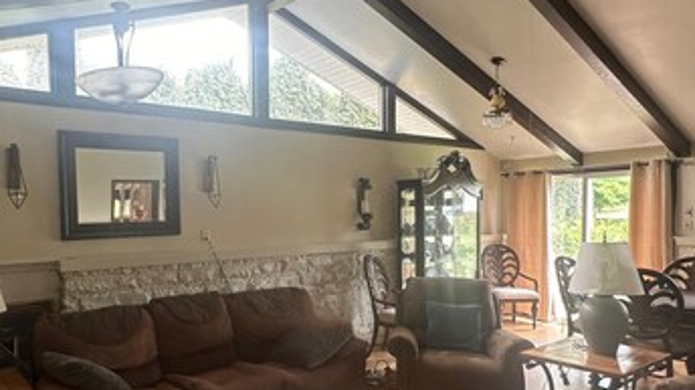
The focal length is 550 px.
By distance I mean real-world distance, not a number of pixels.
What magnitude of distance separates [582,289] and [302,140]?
2769mm

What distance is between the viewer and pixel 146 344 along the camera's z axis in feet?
11.2

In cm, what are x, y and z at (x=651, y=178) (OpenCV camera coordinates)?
(316, -14, 636)

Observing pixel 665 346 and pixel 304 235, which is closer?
pixel 665 346

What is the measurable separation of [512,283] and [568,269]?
1.77 metres

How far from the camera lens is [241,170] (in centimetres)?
475

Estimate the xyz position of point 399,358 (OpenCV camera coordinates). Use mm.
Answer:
(362, 1217, 4068)

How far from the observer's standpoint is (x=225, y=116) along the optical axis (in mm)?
4634

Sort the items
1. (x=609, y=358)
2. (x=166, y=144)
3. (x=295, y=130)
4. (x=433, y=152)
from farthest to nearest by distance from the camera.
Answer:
(x=433, y=152)
(x=295, y=130)
(x=166, y=144)
(x=609, y=358)

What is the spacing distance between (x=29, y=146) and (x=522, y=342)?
11.9 ft

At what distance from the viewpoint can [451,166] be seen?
231 inches

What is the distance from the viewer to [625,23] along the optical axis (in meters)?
4.58

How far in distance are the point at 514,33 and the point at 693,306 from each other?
2.50m

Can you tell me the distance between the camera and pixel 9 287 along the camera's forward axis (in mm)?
3419

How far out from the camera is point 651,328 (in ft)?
14.4

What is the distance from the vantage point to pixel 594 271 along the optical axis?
353cm

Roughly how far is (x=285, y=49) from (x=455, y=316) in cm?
294

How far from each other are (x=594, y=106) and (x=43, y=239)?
5.15m

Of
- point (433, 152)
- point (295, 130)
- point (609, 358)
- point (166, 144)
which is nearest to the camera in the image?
point (609, 358)

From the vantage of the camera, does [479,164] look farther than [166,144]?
Yes

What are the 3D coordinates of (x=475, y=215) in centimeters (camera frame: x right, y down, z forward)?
(145, 26, 670)

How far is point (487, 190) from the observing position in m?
7.58

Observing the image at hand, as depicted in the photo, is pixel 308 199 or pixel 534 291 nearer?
pixel 308 199
